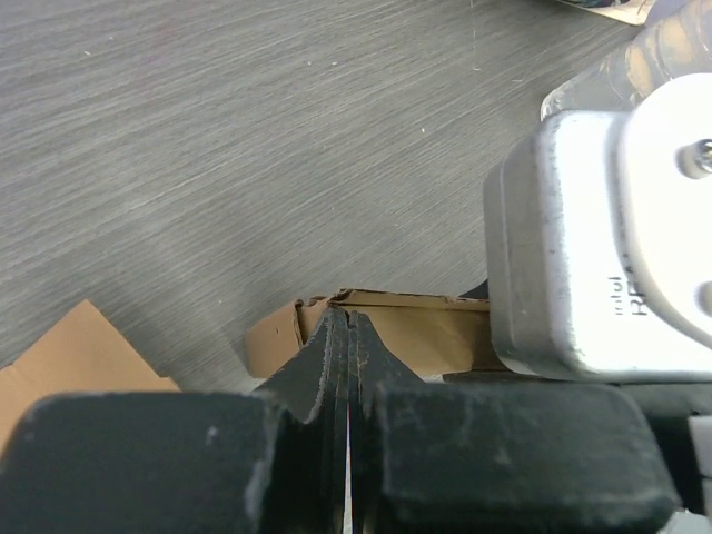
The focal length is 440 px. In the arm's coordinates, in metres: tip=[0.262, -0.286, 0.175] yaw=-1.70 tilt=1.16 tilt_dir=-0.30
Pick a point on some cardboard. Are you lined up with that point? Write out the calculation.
Cardboard: pixel (438, 334)
Going straight down, the gripper lands at: (347, 322)
Offset right in the picture ≈ 0.048 m
Offset up in the picture ≈ 0.000 m
Picture right, in the arm's axes = (cos(yaw), sin(yaw)) = (cos(-1.70), sin(-1.70)) = (-0.129, -0.992)
Picture up, in the arm's axes = (-sin(yaw), cos(yaw)) = (0.992, -0.129)
Move = offset right · picture right + offset up · picture up = 0.048 · (-0.129, -0.992) + 0.000 · (0.992, -0.129) = (-0.006, -0.048) m
Goal = tip + move = (0.262, -0.286) + (-0.006, -0.048) = (0.256, -0.334) m
Length of the move = √((-0.006)² + (-0.048)²) = 0.048 m
Lined up (within 0.02 m)? 0.048 ≥ 0.02, so no
